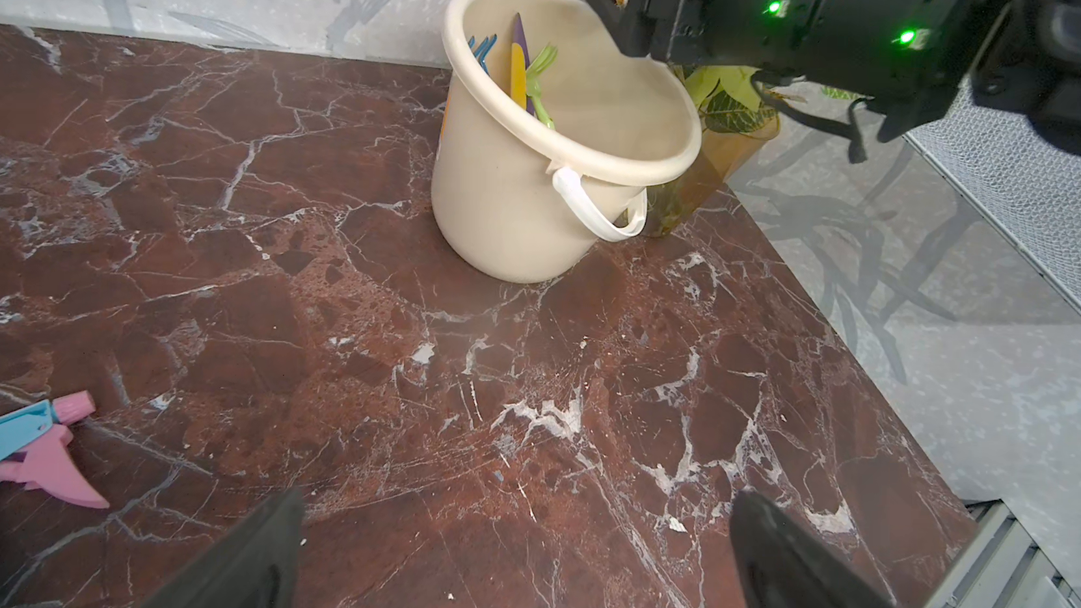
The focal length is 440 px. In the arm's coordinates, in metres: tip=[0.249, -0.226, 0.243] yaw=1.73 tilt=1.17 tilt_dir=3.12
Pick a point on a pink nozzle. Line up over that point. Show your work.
Pink nozzle: pixel (75, 407)
Where the gripper would land: (368, 594)
Error right in the image ≈ -0.182 m
Error up in the image ≈ 0.079 m
Image right, in the arm's axes = (cos(yaw), sin(yaw)) = (cos(1.73), sin(1.73)) = (-0.159, 0.987)
Image up, in the arm's axes = (-sin(yaw), cos(yaw)) = (-0.987, -0.159)
Move = error right × image right + error up × image up = -0.182 × (-0.159, 0.987) + 0.079 × (-0.987, -0.159) = (-0.049, -0.192) m
New position = tip + move = (0.249, -0.226) + (-0.049, -0.192) = (0.200, -0.418) m
Length of the move = √((-0.049)² + (-0.192)²) = 0.198 m
Already lined up (within 0.02 m)? 0.198 ≥ 0.02, so no
